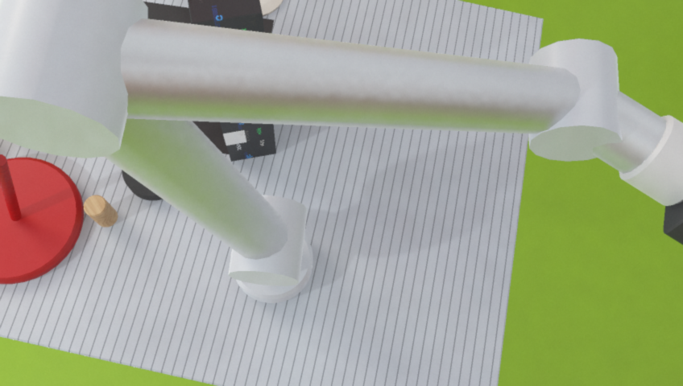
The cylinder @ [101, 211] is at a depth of 72 centimeters.
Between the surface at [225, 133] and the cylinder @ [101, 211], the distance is 17 centimeters.
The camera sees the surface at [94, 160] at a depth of 79 centimeters.
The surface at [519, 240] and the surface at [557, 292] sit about 17 centimeters from each other.
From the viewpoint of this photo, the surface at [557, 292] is 165 centimeters away.
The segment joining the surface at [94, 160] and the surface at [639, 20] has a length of 175 centimeters.
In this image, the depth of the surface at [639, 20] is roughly 194 centimeters.
